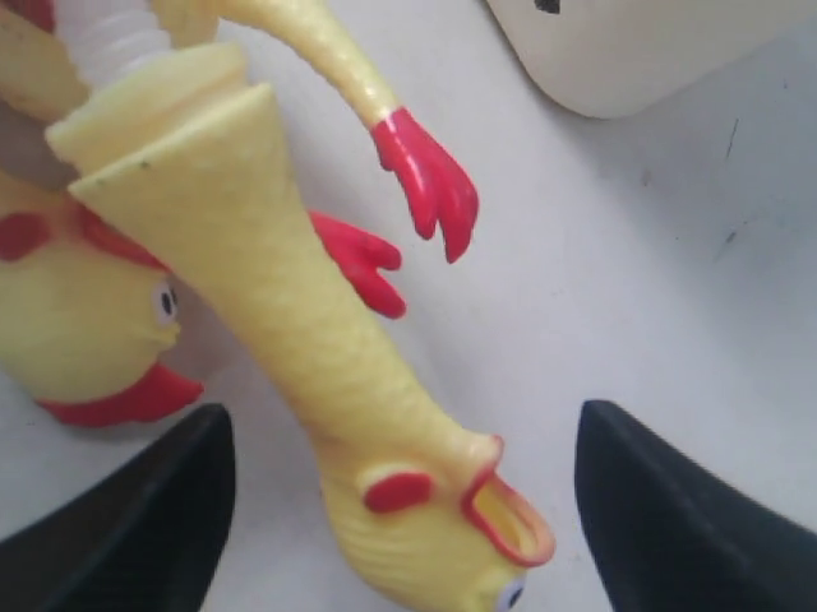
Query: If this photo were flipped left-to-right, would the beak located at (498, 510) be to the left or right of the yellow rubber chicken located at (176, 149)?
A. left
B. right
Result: A
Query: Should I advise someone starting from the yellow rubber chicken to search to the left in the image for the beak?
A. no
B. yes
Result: A
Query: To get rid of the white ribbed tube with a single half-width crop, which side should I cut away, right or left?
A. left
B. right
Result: A
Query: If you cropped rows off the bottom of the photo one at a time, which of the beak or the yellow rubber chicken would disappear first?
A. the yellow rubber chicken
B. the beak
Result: B
